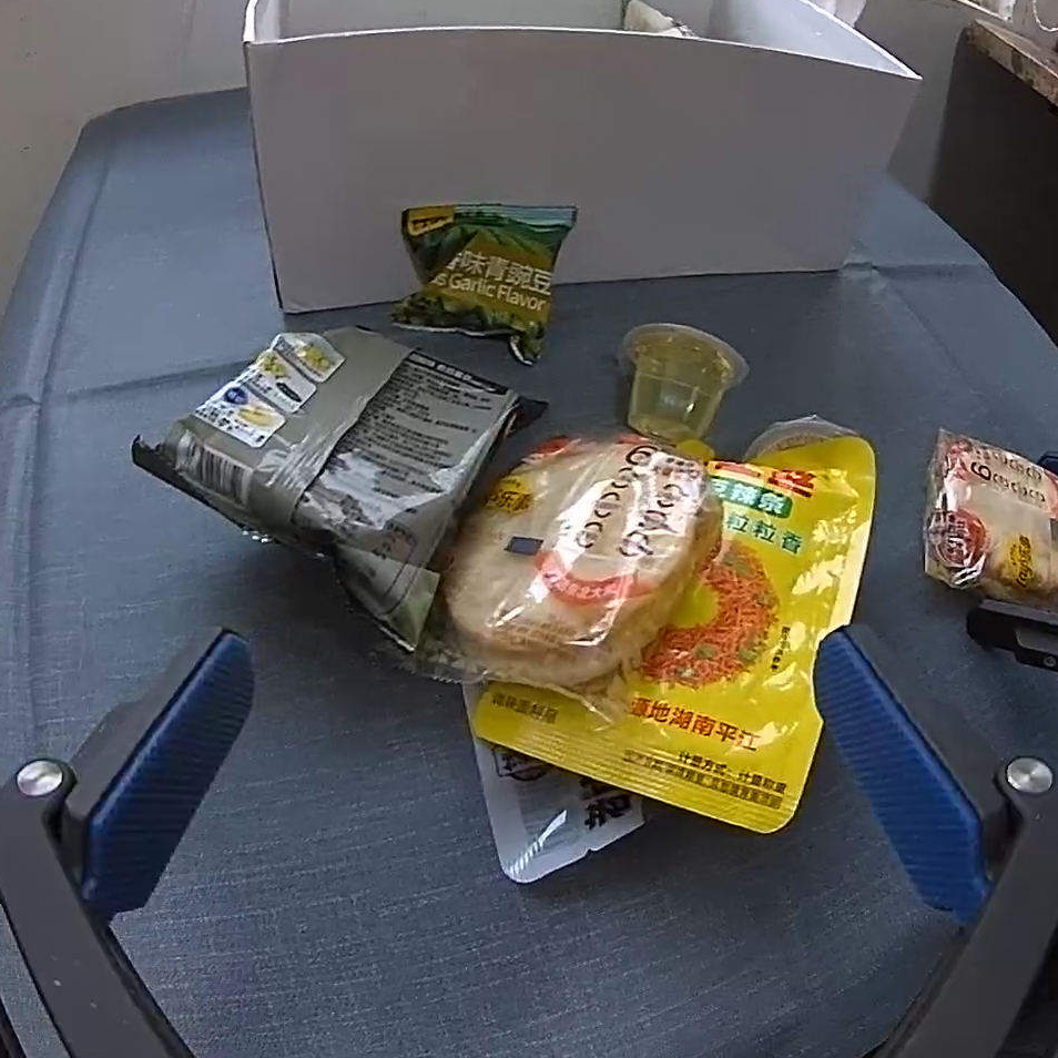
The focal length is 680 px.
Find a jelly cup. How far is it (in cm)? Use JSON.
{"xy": [680, 387], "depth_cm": 23.8}
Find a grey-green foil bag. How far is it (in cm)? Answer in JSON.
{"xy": [342, 454], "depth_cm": 18.5}
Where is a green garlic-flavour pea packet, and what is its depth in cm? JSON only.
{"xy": [491, 271], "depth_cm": 25.4}
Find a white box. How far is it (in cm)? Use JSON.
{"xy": [552, 154], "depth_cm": 24.4}
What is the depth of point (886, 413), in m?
0.277
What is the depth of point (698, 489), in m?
0.178
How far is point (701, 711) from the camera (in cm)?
15.0
